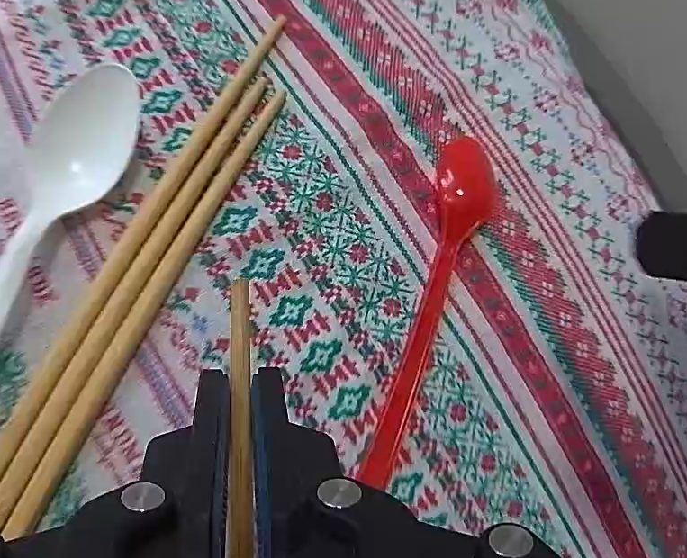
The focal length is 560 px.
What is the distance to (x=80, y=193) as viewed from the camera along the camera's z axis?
0.530 ft

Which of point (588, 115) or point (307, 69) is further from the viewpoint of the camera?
point (588, 115)

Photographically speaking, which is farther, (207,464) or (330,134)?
(330,134)

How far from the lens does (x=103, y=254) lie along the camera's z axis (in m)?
0.168

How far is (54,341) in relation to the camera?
5.95 inches

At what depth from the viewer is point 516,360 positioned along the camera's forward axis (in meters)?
0.204

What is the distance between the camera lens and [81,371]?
15.0 centimetres

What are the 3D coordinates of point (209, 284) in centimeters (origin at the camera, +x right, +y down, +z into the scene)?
(-4.3, 0.2, 17.6)

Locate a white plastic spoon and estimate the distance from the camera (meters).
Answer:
(70,170), 0.162 meters

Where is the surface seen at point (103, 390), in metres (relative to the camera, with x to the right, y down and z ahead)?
(-0.071, 0.034, 0.152)

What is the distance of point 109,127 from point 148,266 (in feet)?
0.161

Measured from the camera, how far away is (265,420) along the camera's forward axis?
10.0 centimetres

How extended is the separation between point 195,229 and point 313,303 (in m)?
0.046

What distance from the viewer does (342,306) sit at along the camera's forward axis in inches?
7.39

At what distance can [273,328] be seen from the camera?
0.585 feet

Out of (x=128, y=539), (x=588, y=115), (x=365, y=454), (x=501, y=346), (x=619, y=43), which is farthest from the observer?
(x=619, y=43)

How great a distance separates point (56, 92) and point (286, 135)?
0.089 m

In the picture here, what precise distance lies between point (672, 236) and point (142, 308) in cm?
16.2

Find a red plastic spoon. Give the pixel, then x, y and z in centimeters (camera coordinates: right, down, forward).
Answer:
(448, 233), at (4.0, -1.7, 20.8)

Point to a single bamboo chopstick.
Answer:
(239,323)
